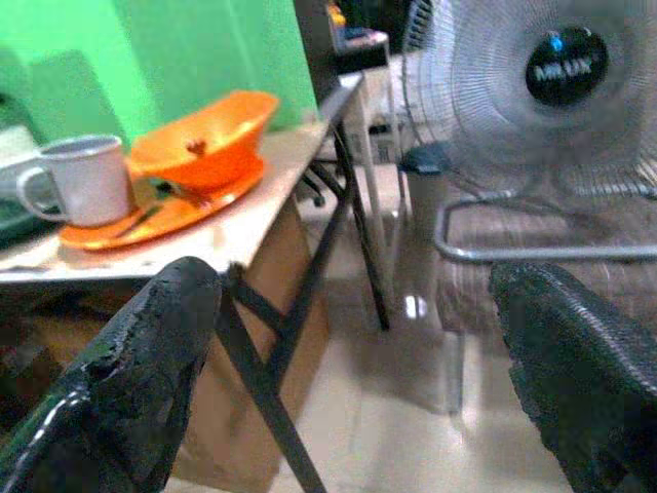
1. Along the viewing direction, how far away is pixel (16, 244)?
It's 17.9 in away.
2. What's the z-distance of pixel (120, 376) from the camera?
Pixel (120, 376) sits about 2.4 in away.
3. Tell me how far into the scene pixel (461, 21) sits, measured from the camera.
About 22.4 in from the camera.
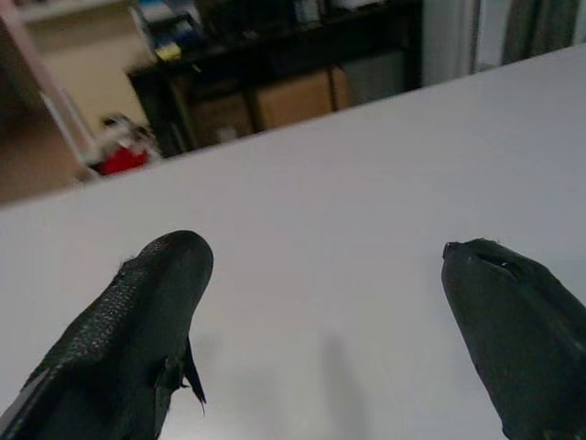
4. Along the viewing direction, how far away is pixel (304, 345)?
It's 9.0 in away.
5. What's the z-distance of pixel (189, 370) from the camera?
Pixel (189, 370) sits about 3.5 in away.
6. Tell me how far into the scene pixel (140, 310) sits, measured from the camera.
About 2.6 in from the camera.
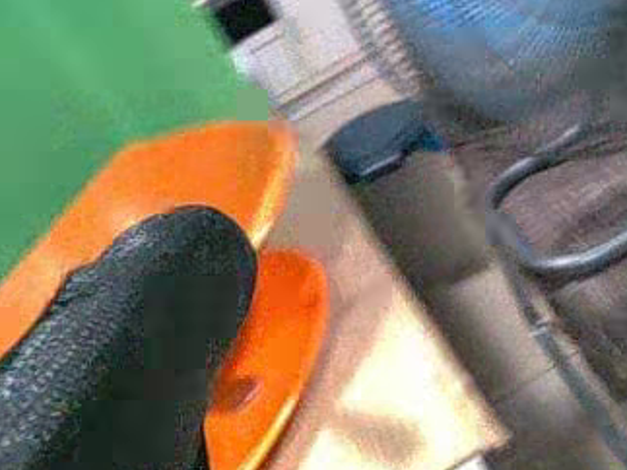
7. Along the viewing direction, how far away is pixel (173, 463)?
It's 3.2 in away.
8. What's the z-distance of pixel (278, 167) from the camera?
Pixel (278, 167) sits about 15.2 in away.
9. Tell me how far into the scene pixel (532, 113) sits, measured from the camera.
About 28.4 in from the camera.
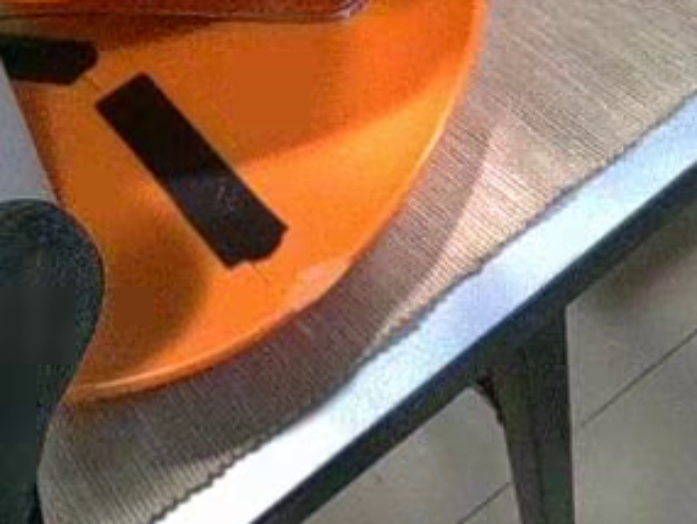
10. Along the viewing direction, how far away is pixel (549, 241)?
It's 9.3 in away.
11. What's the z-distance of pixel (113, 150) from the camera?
Pixel (113, 150) sits about 10.5 in away.
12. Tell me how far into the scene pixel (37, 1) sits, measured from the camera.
About 8.7 in from the camera.
